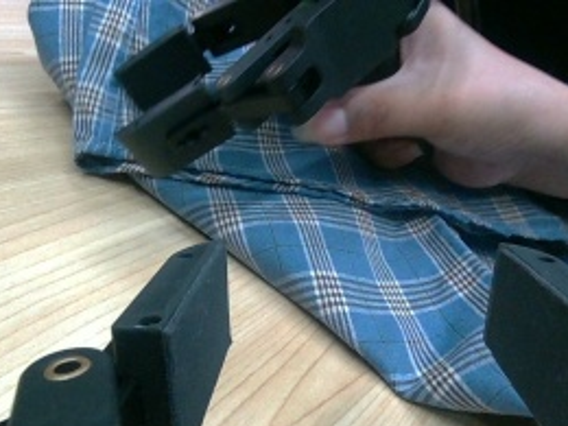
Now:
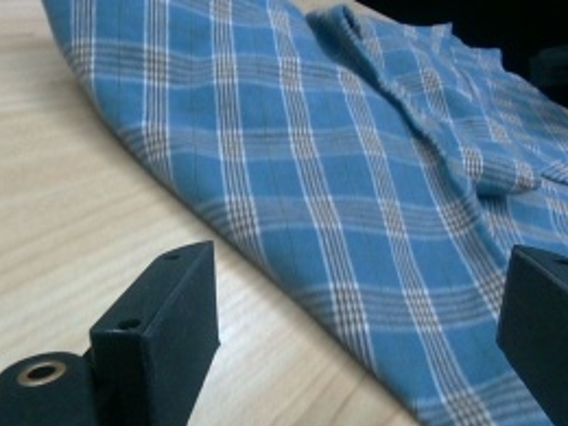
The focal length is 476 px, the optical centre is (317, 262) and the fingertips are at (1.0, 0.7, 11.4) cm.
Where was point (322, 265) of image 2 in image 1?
[303, 255]
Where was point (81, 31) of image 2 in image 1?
[69, 49]
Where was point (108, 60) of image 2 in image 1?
[90, 77]
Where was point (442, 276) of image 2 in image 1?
[410, 269]
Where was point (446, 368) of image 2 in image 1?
[420, 346]
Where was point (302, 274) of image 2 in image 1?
[285, 263]
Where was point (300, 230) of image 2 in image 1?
[281, 226]
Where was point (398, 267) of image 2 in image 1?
[371, 261]
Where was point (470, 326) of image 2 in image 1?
[439, 308]
